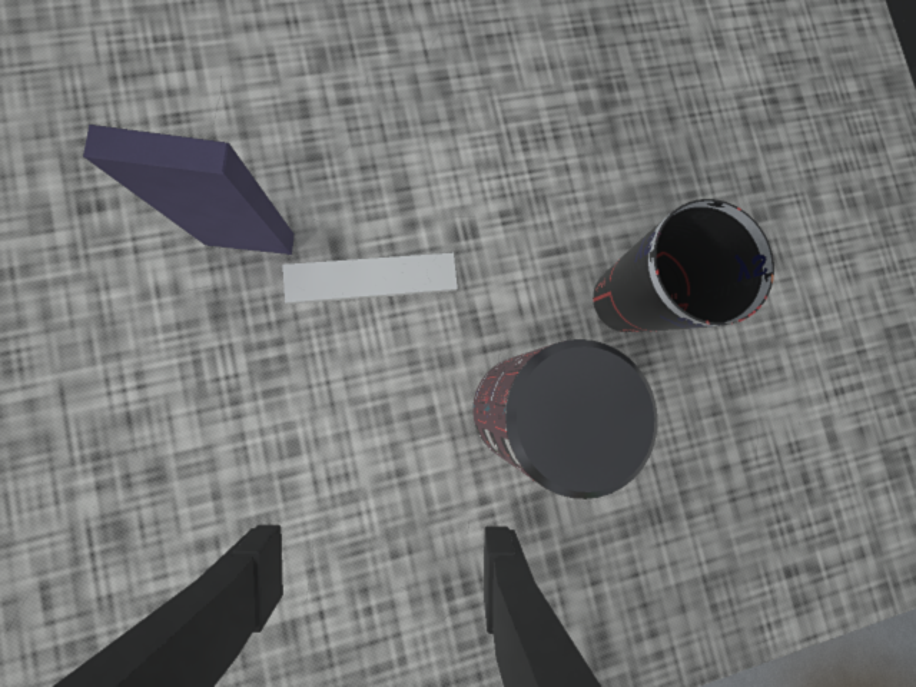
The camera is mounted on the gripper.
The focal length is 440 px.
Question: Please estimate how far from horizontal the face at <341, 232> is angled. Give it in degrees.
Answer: 0°.

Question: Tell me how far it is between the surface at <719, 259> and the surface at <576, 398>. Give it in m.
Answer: 0.15 m.

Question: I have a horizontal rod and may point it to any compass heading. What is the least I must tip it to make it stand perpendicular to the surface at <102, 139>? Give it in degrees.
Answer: 90°.

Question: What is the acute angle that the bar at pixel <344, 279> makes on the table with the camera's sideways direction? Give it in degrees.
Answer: 6°.

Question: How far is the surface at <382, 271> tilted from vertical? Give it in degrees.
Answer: 90°.

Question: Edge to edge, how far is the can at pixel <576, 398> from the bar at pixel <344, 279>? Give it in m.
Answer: 0.06 m.

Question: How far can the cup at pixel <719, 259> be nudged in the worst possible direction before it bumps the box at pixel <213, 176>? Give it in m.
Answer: 0.21 m.

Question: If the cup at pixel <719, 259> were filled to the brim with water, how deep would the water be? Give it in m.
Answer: 0.09 m.

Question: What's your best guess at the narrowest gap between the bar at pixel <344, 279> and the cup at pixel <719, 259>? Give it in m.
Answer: 0.10 m.

